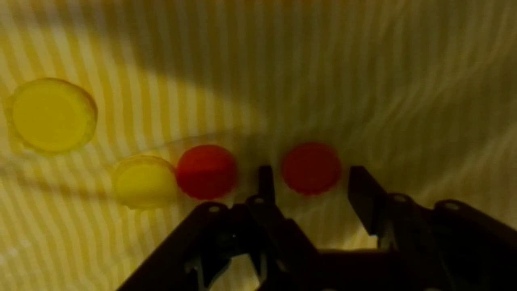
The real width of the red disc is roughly 0.030 meters.
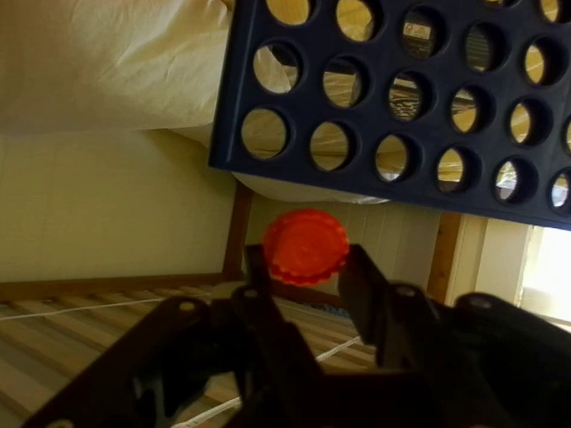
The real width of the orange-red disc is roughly 0.031 meters.
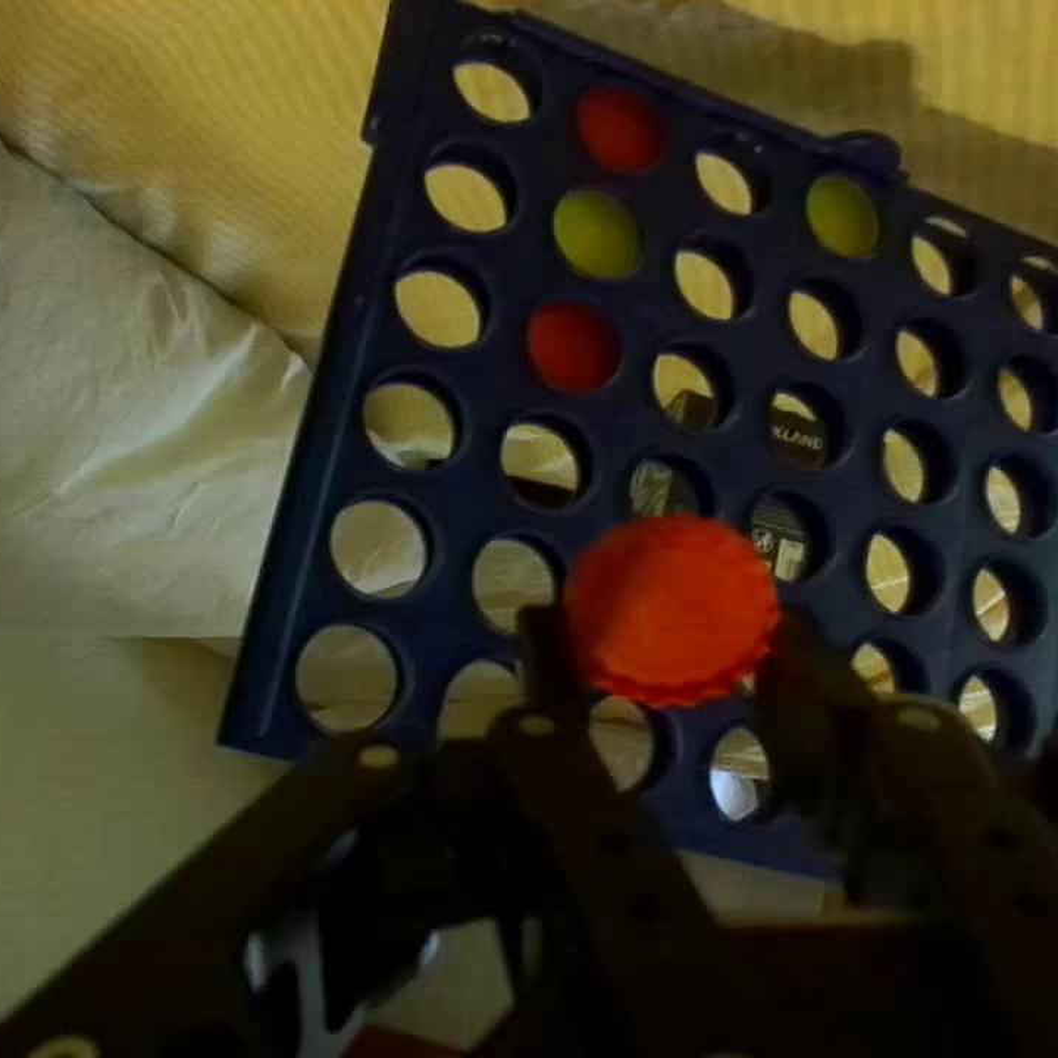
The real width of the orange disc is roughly 0.032 meters.
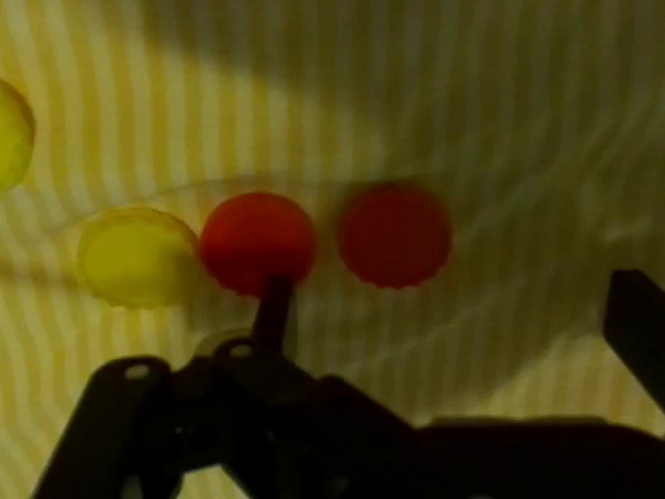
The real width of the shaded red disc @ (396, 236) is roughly 0.030 meters.
